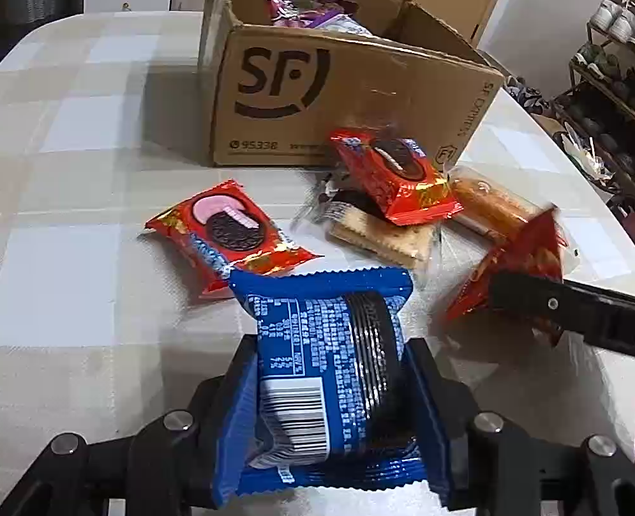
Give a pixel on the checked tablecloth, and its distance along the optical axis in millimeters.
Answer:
(27, 228), 221 millimeters

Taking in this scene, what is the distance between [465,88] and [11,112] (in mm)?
445

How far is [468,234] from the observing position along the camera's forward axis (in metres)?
0.299

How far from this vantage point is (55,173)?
0.260m

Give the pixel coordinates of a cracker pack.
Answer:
(378,228)

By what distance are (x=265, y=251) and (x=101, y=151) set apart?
0.191 metres

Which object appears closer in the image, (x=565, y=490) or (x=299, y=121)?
(x=565, y=490)

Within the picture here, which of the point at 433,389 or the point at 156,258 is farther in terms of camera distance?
the point at 156,258

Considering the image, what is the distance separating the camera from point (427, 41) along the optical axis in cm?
34.5

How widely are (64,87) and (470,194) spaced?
16.95 inches

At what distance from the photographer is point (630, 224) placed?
1.351m

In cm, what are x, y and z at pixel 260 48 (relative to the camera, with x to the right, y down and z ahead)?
(-3.8, -13.4, 22.4)

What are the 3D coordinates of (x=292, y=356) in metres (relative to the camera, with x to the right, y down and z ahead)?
(-0.008, 0.029, 0.115)

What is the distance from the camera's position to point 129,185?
26.7 cm

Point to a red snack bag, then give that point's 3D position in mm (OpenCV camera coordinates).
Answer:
[528, 244], at (117, -7, 196)

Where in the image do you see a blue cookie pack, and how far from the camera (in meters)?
(311,318), 0.123 meters

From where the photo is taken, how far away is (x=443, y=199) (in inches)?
10.35

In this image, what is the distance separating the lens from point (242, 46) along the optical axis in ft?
0.725

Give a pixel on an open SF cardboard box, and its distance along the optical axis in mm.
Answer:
[346, 101], 268 mm

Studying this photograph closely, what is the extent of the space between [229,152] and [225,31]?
0.092m

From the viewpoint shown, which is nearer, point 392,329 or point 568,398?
point 392,329

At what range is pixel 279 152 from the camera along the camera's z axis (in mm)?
292
